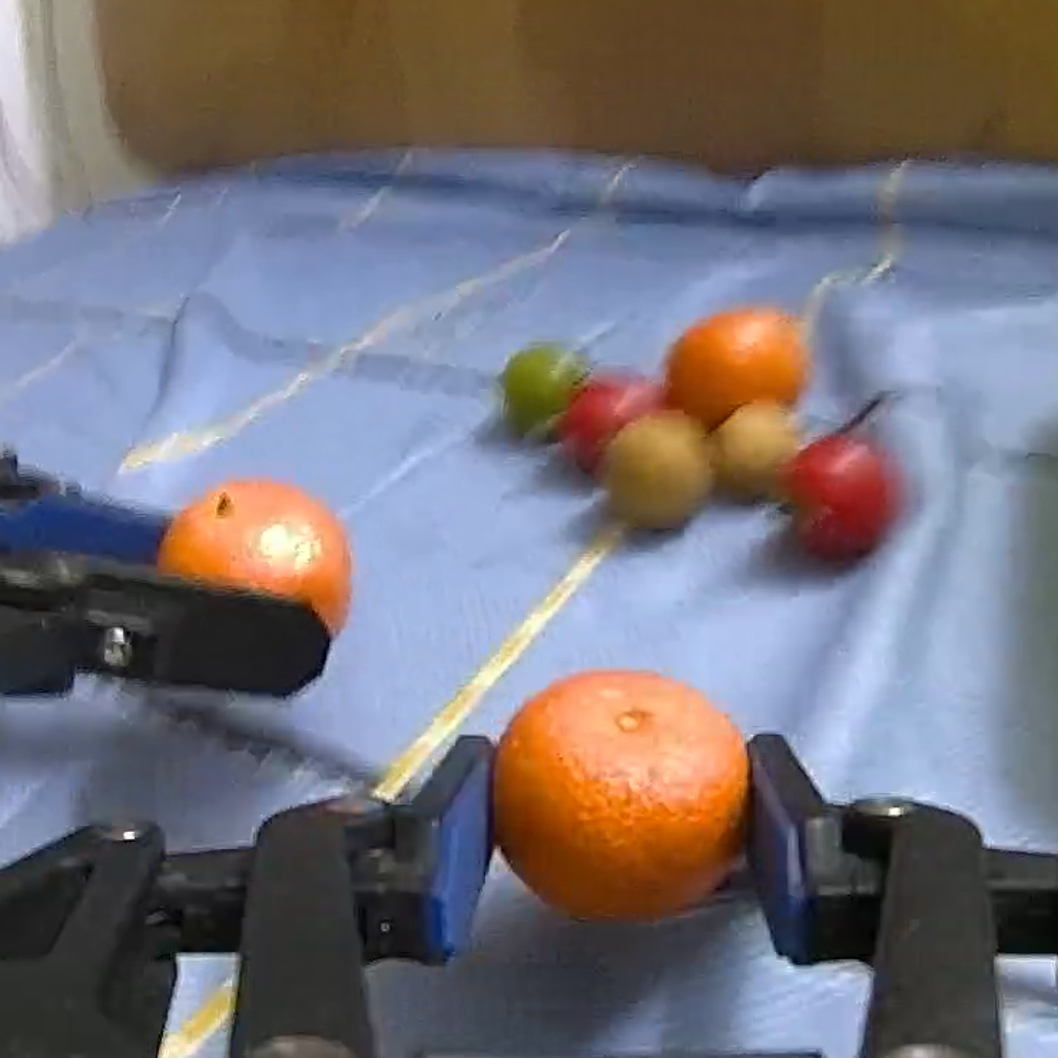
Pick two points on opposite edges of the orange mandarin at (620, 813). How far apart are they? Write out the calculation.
True size ≈ 3.1 cm
Endpoints: (620, 670), (620, 921)
Size in the image = 921 − 670 = 251 px
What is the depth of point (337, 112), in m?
0.651
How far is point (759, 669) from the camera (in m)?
0.225
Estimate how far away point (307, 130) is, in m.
0.671
